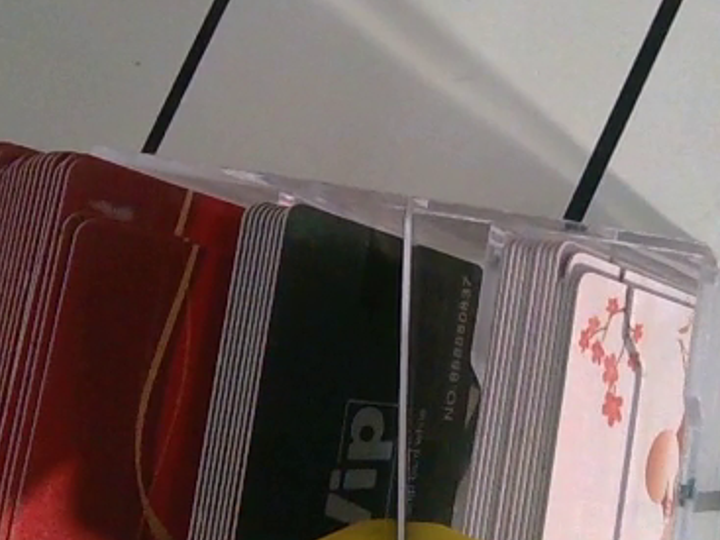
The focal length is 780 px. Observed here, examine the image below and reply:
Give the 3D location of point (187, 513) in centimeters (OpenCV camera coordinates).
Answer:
(-2.6, 3.6, 11.5)

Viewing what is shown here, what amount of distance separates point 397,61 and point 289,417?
0.332 feet

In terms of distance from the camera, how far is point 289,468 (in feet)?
0.364

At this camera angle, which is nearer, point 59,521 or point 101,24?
point 59,521

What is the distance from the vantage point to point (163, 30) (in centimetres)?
19.7

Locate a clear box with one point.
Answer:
(719,397)

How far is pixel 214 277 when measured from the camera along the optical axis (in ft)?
0.387

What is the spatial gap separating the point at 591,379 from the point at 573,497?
18 mm

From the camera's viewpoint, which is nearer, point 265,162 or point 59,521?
point 59,521

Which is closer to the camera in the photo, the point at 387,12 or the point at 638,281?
the point at 638,281

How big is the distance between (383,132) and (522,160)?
3.3 cm

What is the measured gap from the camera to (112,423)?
0.109 metres

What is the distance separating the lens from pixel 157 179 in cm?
11.4

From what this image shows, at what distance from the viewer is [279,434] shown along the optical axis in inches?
4.32

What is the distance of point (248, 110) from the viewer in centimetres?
18.8

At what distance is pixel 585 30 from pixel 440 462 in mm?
108

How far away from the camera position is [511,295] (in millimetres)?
116

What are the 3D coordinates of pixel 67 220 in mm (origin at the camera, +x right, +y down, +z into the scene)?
(-39, -7, 105)
